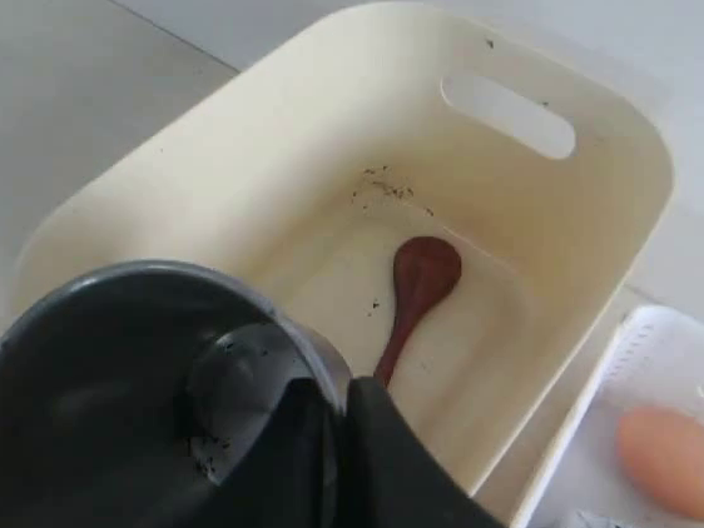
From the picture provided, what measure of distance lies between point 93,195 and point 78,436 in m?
0.129

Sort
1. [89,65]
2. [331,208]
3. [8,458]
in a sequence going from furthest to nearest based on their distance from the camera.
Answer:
1. [89,65]
2. [331,208]
3. [8,458]

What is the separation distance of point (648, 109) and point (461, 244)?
0.131 metres

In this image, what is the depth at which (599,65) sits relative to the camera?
30.1cm

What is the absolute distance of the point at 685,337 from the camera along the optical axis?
0.908 feet

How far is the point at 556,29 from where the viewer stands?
0.987ft

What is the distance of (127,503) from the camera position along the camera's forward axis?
0.459ft

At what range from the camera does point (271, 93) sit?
298 mm

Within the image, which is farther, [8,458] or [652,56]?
[652,56]

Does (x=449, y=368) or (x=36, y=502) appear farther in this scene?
(x=449, y=368)

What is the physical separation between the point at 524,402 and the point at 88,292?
16.0cm

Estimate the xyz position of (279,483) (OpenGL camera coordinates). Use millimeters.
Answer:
(-9, -28, -80)

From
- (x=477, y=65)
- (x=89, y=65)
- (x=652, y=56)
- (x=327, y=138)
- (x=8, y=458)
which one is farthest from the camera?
(x=89, y=65)

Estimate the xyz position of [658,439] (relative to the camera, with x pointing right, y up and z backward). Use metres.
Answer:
(0.143, -0.082, -0.299)

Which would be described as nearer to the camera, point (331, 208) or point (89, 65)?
point (331, 208)

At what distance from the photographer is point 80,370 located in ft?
0.439

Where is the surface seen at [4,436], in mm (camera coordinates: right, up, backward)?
(-67, -33, -119)

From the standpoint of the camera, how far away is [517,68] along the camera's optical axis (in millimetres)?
303

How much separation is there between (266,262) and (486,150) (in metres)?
0.143

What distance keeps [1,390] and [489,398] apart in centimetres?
26.5

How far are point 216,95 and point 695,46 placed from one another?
20.5cm

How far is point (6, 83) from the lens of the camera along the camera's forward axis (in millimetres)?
474

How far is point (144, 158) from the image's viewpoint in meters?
0.253
